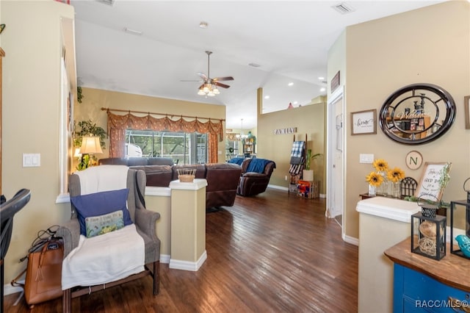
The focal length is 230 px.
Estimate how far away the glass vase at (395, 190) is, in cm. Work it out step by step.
Edge pixels: (394, 182), (394, 197)
Actual size ≈ 18.1 cm
Size in the image = 197 - 182 = 15 px
Distance from the camera = focal length × actual size / size in the image = 230 × 18.1 / 15 = 277.5 cm
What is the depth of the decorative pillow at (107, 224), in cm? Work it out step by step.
Edge pixels: (85, 228), (123, 219)
Actual size ≈ 34.6 cm
Size in the image = √((123 - 85)² + (228 - 219)²) = 39 px
Distance from the camera = focal length × actual size / size in the image = 230 × 34.6 / 39 = 204.1 cm
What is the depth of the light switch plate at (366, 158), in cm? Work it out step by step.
Edge pixels: (359, 158), (374, 158)
Actual size ≈ 20.0 cm
Size in the image = 374 - 359 = 15 px
Distance from the camera = focal length × actual size / size in the image = 230 × 20.0 / 15 = 306.7 cm
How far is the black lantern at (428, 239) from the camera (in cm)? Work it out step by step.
Edge pixels: (436, 214), (436, 260)
Actual size ≈ 21.2 cm
Size in the image = 260 - 214 = 46 px
Distance from the camera = focal length × actual size / size in the image = 230 × 21.2 / 46 = 106.0 cm
